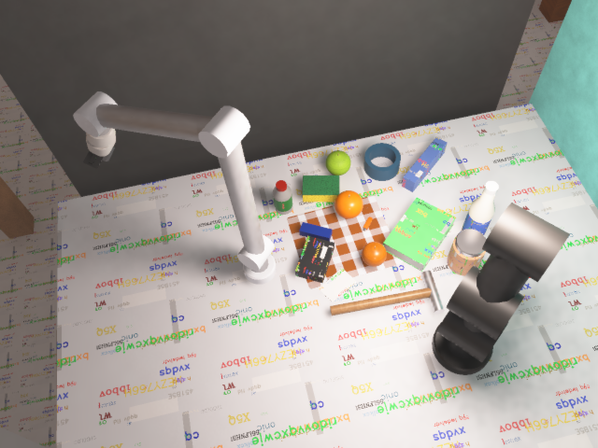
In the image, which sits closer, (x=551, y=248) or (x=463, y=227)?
(x=551, y=248)

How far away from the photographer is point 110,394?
52.31 inches

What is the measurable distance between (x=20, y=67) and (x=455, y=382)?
4.408 ft

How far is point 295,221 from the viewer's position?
1.56m

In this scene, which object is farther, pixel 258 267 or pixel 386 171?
pixel 386 171

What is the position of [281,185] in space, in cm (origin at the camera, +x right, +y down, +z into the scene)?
(-4.6, -10.4, 149.7)

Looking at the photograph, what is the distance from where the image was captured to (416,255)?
57.02 inches

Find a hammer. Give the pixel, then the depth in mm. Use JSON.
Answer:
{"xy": [396, 299], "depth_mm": 1399}

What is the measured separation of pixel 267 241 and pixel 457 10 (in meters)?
0.88

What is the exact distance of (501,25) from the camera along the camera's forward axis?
170.3 cm

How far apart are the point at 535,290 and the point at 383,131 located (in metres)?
0.82

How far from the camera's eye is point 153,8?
4.572 ft

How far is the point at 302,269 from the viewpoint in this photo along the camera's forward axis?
1447mm

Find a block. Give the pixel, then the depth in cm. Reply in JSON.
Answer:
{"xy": [315, 231], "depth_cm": 151.3}

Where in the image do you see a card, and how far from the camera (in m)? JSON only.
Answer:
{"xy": [336, 285], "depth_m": 1.452}

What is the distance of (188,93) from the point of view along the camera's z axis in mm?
1647

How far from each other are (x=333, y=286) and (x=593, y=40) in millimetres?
904

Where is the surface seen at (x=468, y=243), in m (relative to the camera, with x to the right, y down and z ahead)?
(0.417, 0.047, 1.374)

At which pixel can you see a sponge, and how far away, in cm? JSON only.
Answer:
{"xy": [320, 188], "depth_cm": 157.2}

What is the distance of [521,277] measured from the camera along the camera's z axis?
104.6 cm

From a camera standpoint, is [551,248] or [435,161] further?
[435,161]
